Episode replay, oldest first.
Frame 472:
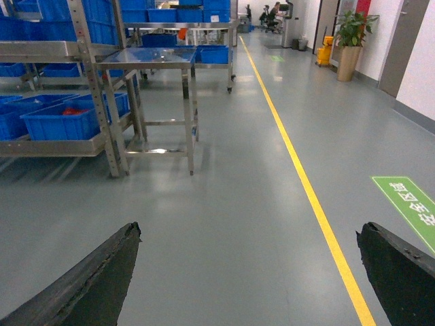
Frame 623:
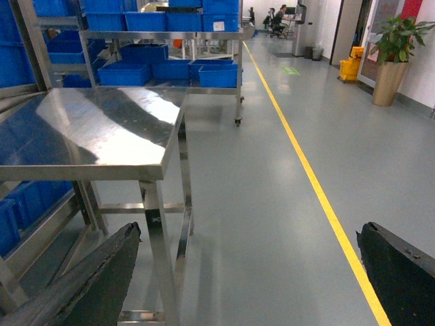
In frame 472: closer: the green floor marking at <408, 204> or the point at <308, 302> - the point at <308, 302>
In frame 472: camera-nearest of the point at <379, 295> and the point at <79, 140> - the point at <379, 295>
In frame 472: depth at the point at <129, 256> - 0.1 m
